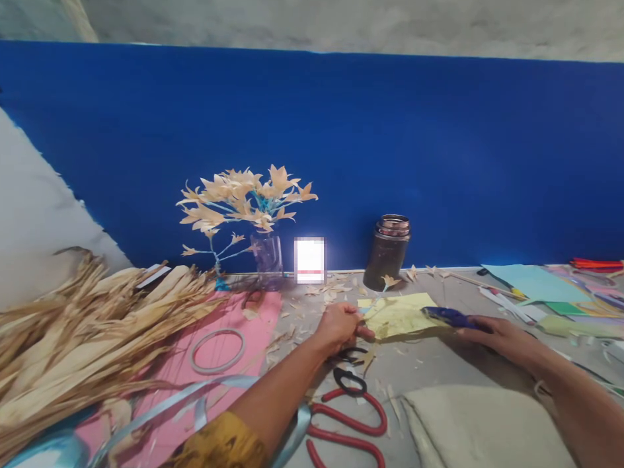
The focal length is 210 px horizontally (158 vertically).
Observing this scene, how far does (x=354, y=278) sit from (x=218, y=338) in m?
0.351

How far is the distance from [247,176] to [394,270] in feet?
1.358

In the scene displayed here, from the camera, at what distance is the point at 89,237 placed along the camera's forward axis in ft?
1.517

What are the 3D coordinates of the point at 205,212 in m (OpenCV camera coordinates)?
(-0.146, -0.039, 0.294)

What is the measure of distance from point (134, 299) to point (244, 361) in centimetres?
27.9

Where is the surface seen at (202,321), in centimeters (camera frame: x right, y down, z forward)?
(-22.6, 24.1, 44.4)

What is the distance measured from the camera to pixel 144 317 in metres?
0.375

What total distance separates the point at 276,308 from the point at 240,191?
343mm

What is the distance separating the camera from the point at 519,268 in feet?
1.963

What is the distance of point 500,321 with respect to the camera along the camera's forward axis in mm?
319

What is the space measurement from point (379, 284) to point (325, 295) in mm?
137

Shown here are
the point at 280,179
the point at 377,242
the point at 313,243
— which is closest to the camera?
the point at 280,179

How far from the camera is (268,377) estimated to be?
279mm

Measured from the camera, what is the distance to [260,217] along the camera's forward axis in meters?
0.332

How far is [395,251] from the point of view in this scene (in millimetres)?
449

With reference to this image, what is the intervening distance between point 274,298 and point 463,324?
0.377 m

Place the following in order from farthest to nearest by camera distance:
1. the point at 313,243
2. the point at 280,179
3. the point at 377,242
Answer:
the point at 313,243 → the point at 377,242 → the point at 280,179

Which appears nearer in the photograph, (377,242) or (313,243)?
(377,242)

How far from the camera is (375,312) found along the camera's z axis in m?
0.450

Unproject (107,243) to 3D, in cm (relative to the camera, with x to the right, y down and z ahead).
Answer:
(-46.2, 2.7, 49.7)

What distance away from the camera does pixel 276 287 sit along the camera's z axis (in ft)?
1.767
